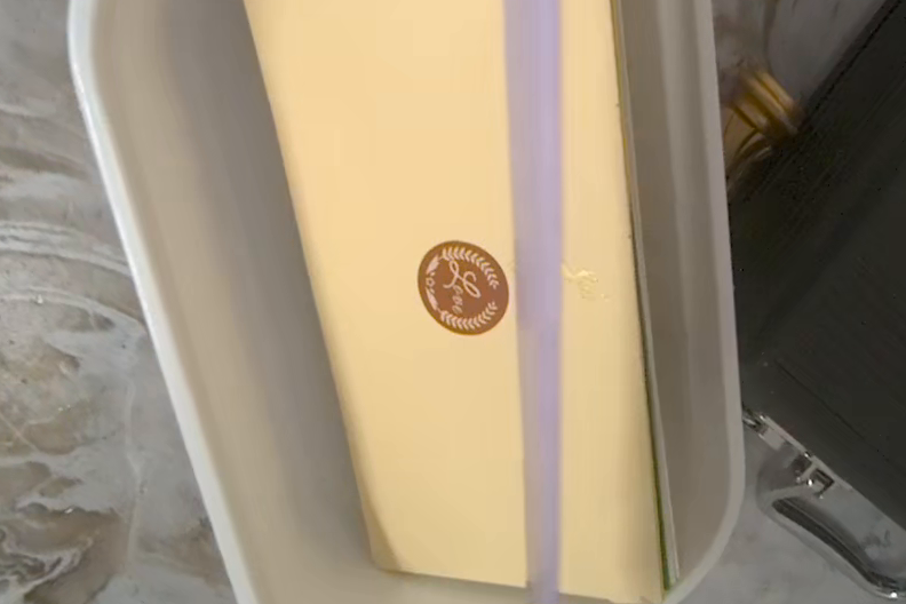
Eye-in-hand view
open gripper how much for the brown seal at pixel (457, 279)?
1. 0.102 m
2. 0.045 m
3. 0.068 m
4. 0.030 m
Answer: 4.
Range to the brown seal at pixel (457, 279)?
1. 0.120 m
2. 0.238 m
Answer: 2.
